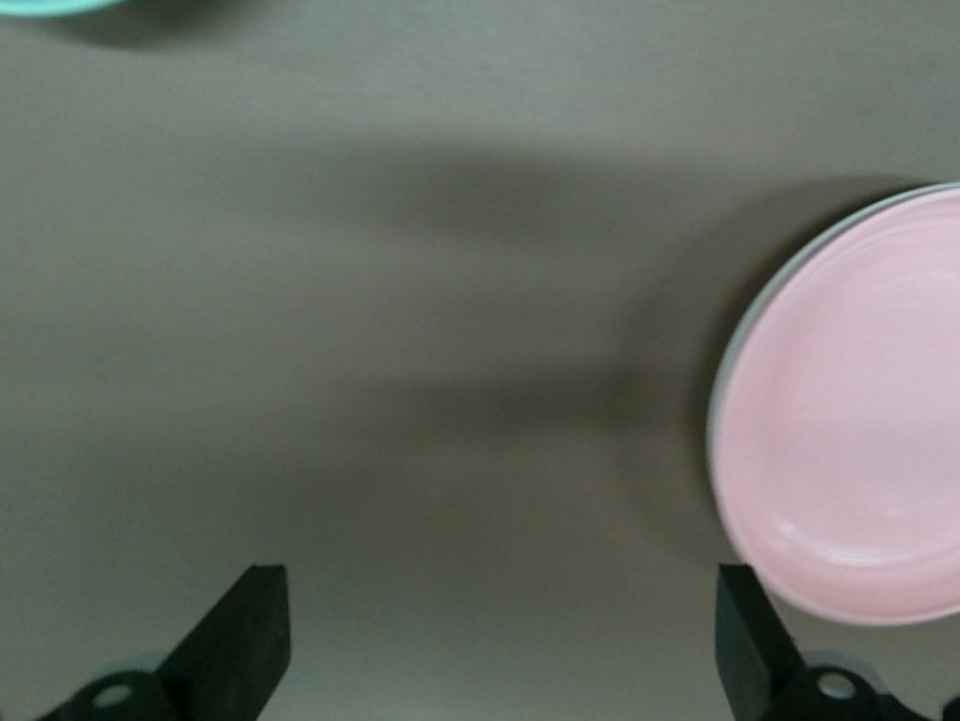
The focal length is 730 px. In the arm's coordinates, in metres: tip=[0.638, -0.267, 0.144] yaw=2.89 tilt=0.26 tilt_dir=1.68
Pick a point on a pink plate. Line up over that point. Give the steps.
Pink plate: at (930, 400)
Spot straight below the gripper: (491, 341)
Offset right in the image ≈ 0.190 m
Offset up in the image ≈ -0.032 m
Image right, in the arm's axes = (cos(yaw), sin(yaw)) = (cos(2.89), sin(2.89)) = (-0.969, 0.249)
Image up, in the arm's axes = (-sin(yaw), cos(yaw)) = (-0.249, -0.969)
Move = offset right × image right + offset up × image up = 0.190 × (-0.969, 0.249) + (-0.032) × (-0.249, -0.969) = (-0.176, 0.078) m
New position = tip + move = (0.638, -0.267) + (-0.176, 0.078) = (0.462, -0.189) m
Length of the move = √((-0.176)² + 0.078²) = 0.193 m
Lined up before moving (within 0.02 m)? 0.193 ≥ 0.02, so no
